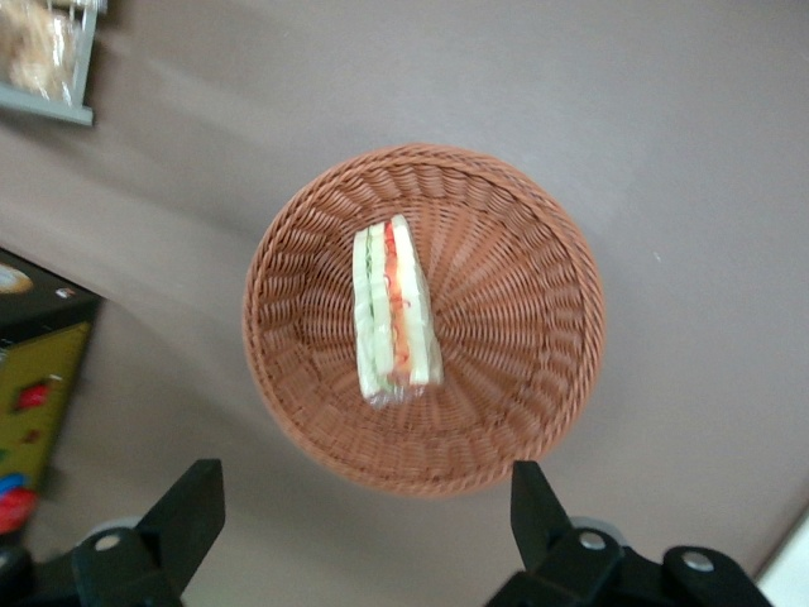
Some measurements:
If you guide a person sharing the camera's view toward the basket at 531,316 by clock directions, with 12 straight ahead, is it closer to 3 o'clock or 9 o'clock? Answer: 3 o'clock
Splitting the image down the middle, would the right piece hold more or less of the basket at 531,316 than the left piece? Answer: more
